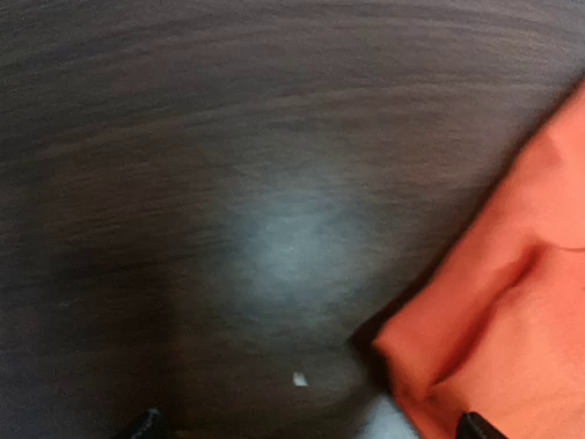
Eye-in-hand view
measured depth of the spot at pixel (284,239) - 4 in.
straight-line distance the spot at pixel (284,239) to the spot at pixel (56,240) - 3 in.
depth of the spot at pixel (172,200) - 4 in.
